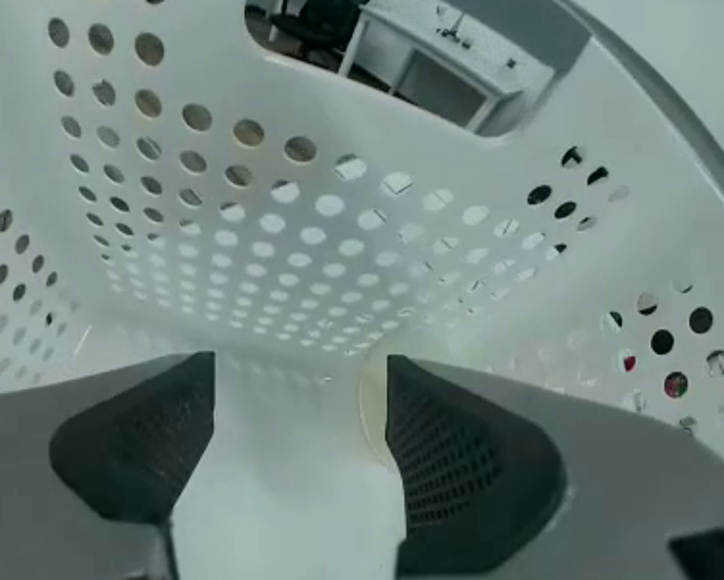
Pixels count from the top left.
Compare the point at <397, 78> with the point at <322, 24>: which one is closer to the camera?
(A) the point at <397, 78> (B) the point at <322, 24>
B
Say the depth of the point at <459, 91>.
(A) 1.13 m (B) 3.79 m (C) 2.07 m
C
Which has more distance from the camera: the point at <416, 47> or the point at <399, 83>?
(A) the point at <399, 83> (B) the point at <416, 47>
A
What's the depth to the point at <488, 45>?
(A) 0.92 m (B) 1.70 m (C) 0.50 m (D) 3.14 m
B
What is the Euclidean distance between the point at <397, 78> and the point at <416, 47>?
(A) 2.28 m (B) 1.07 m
B
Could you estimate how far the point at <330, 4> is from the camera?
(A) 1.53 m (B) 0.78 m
A
